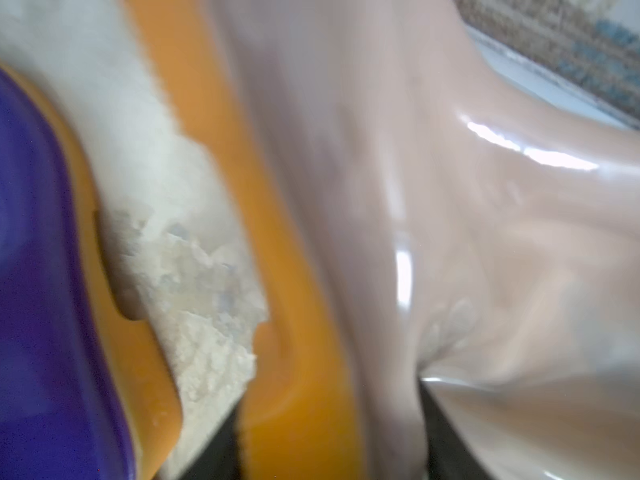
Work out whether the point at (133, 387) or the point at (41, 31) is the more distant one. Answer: the point at (41, 31)
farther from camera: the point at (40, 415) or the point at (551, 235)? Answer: the point at (40, 415)
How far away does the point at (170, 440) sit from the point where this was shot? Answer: 13.6 centimetres
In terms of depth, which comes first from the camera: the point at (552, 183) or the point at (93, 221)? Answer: the point at (552, 183)
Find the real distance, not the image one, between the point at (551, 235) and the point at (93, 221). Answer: 19.5 centimetres
